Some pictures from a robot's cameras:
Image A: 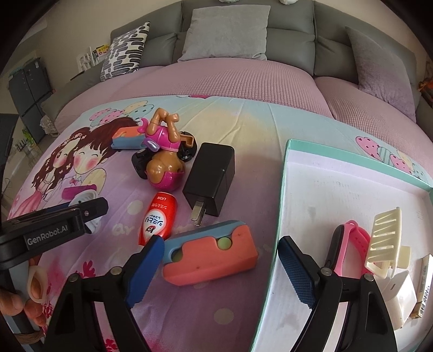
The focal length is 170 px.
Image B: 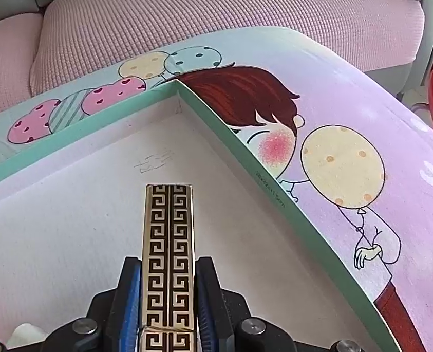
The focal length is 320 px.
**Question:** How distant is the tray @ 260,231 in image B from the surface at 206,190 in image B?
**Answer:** 45 millimeters

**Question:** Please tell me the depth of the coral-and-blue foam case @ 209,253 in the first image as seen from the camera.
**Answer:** 110 millimeters

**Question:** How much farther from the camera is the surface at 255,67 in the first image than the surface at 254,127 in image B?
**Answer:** 194 millimeters

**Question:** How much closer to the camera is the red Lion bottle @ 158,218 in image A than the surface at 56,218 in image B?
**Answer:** 62 millimeters

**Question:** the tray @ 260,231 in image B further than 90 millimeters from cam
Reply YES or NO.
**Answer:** YES

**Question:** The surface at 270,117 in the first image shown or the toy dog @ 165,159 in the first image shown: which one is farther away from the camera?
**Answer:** the surface at 270,117 in the first image shown

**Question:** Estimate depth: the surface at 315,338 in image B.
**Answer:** 140 millimeters

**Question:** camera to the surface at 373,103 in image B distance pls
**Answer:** 240 millimeters

